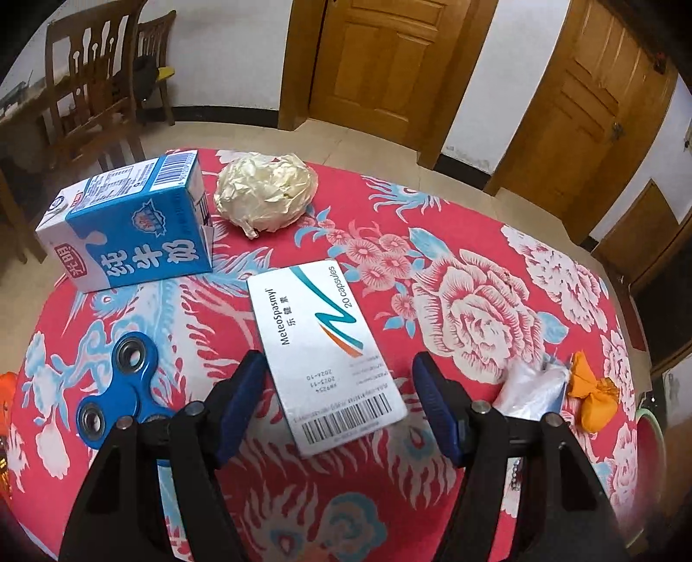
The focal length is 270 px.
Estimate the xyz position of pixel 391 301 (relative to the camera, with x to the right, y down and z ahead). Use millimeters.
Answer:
(29, 9, 157)

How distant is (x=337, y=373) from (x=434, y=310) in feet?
0.258

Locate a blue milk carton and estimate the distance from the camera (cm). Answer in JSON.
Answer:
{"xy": [129, 225], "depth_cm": 9.9}

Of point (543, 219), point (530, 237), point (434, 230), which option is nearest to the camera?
point (434, 230)

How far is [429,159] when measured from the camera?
1377 mm

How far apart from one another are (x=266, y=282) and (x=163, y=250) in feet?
0.208

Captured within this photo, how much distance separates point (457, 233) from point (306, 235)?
0.414ft

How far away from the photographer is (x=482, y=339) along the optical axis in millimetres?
153

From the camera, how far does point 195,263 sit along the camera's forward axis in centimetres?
13.7

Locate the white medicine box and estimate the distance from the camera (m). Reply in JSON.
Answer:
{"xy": [328, 354], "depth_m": 0.118}

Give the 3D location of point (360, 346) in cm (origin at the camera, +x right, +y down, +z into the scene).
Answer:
(0.8, 2.8, 12.3)

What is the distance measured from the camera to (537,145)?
3.977 feet

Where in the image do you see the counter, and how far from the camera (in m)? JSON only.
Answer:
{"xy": [497, 241], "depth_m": 0.215}

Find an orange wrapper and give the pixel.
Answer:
(593, 397)

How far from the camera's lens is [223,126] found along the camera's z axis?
1.397 metres

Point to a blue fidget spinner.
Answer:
(116, 384)

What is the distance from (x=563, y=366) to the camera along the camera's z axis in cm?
13.1

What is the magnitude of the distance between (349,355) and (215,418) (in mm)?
67

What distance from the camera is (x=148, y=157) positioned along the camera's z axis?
1.126 meters

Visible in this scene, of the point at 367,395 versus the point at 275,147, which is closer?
the point at 367,395

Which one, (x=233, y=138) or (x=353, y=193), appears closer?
(x=353, y=193)

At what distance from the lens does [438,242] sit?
197 millimetres

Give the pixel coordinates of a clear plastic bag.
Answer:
(530, 389)
